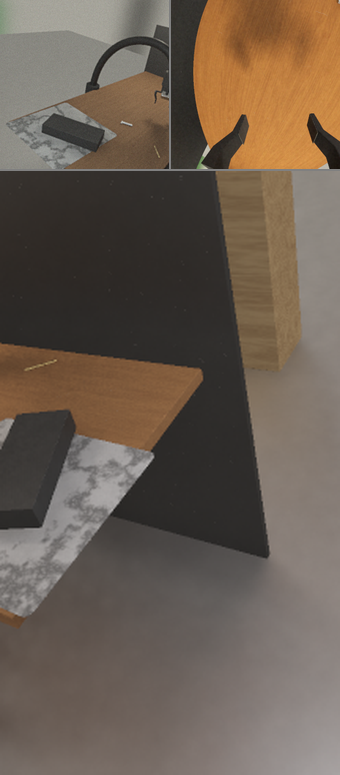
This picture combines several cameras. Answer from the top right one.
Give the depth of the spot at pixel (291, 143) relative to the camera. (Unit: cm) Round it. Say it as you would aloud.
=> Twenty-two centimetres
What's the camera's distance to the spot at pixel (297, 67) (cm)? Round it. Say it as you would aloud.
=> Fourteen centimetres
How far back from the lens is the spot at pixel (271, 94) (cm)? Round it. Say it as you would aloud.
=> Seventeen centimetres
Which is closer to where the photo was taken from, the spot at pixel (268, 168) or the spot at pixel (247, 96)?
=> The spot at pixel (247, 96)
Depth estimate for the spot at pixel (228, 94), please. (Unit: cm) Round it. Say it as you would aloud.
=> Nineteen centimetres
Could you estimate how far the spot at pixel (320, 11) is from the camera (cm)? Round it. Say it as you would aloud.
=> Ten centimetres
